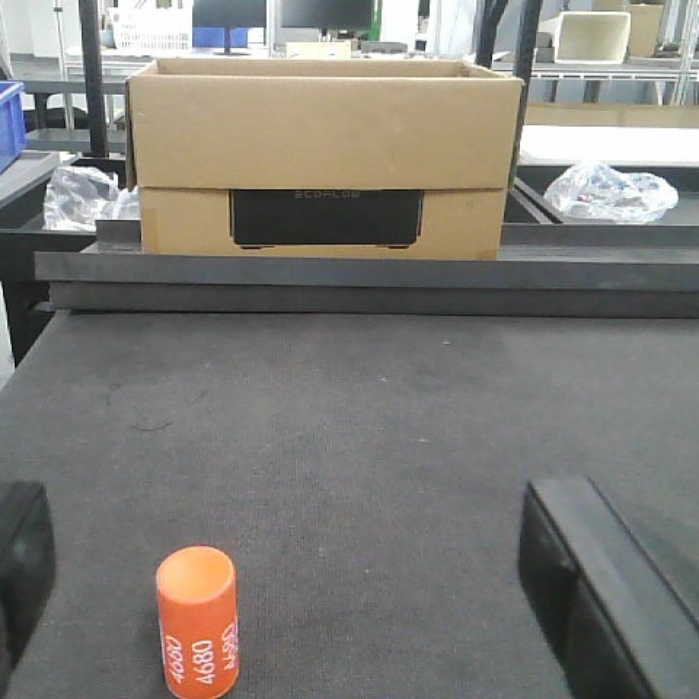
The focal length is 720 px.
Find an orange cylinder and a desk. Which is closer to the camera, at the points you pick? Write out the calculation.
Orange cylinder: at (197, 622), depth ≈ 40.1 cm
Desk: at (412, 423), depth ≈ 70.5 cm
Depths: 40.1 < 70.5
Closer to the camera: orange cylinder
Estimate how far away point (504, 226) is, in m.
1.167
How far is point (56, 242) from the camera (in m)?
1.291
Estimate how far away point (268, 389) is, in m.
0.759
